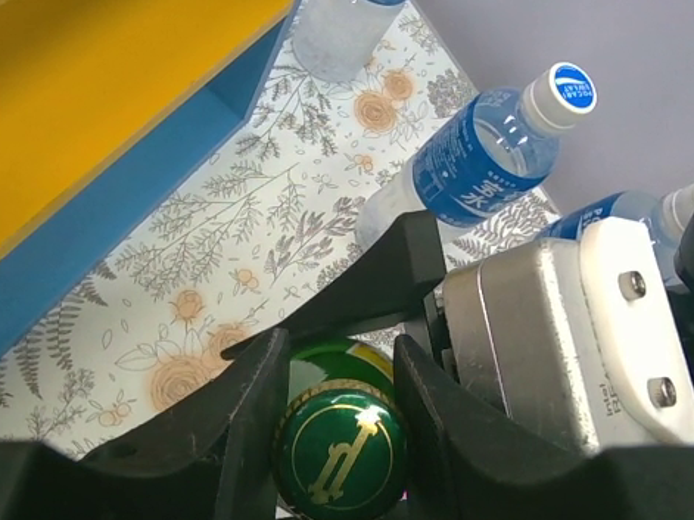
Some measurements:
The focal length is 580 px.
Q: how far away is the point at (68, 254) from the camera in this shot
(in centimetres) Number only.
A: 36.0
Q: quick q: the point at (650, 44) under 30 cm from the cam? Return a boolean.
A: false
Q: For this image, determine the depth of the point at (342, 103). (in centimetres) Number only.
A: 49.1
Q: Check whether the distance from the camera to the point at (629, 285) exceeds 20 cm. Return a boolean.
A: false
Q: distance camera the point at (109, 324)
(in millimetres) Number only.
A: 367
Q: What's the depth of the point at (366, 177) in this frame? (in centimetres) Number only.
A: 47.6
